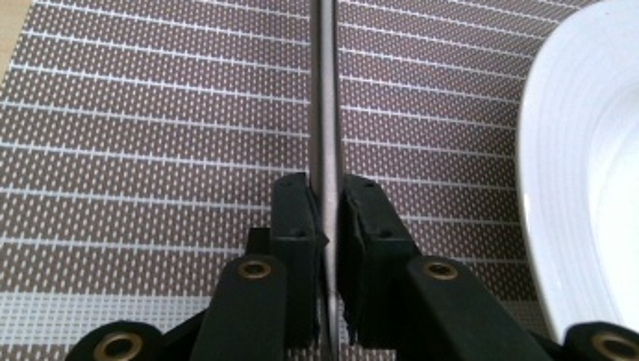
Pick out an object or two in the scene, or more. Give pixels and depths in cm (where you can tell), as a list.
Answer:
- placemat (130, 106): 11.3 cm
- plate (612, 152): 14.5 cm
- knife (325, 78)

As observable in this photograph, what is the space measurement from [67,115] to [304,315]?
8.6cm

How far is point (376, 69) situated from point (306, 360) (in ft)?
0.342

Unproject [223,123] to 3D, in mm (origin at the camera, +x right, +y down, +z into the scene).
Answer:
(-29, -17, 120)

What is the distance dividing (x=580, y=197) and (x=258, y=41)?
0.107m

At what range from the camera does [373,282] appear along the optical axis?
0.253ft

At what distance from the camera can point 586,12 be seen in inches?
5.37

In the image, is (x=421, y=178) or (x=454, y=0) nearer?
(x=421, y=178)

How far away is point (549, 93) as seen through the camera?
115 millimetres

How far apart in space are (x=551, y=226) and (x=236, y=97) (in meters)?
0.092

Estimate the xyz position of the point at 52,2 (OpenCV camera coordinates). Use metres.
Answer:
(-0.084, -0.056, 0.120)

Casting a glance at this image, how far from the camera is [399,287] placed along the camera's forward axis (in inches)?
2.97

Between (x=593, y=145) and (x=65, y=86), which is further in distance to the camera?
(x=593, y=145)

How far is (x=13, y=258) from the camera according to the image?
0.088 metres

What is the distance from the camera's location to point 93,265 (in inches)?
3.65

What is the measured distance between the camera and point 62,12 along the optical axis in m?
0.120

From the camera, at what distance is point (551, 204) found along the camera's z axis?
0.099 m

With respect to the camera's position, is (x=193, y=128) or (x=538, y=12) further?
(x=538, y=12)
